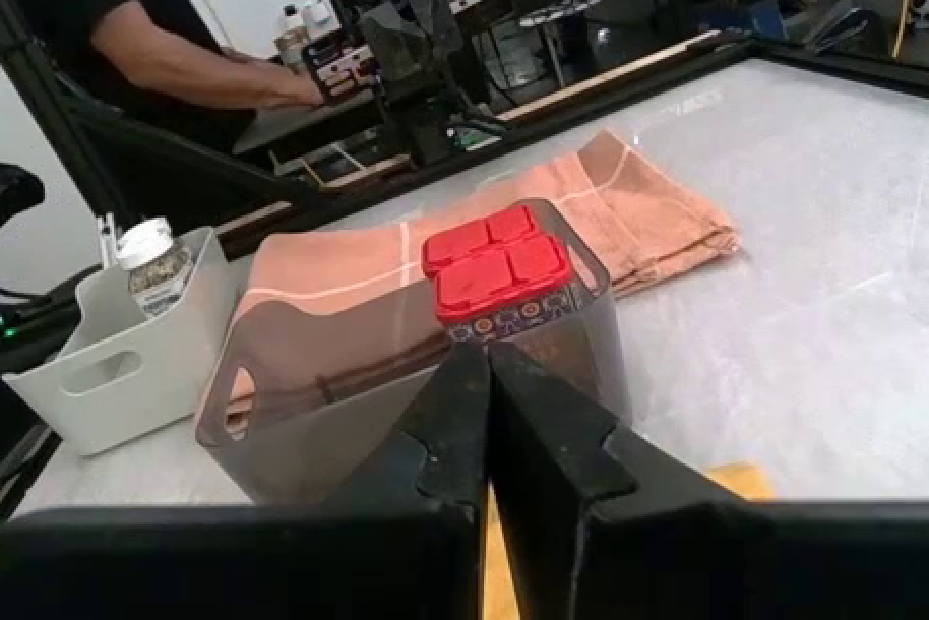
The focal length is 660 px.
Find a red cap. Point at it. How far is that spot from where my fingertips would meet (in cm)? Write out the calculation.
Where the fingertips would meet: pixel (490, 369), depth ≈ 10.9 cm
Red cap: pixel (519, 271), depth ≈ 30.4 cm
Ahead = object depth − fingertip depth = 30.4 − 10.9 = 19.5 cm
Right of the fingertips ≈ 3.2 cm
Down from the fingertips ≈ -1.2 cm
Total distance = √(ahead² + right² + down²) = √(19.5² + 3.2² + (-1.2)²) = 19.8 cm
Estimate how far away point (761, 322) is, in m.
0.35
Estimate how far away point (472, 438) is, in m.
0.07
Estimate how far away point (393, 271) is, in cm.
56.2
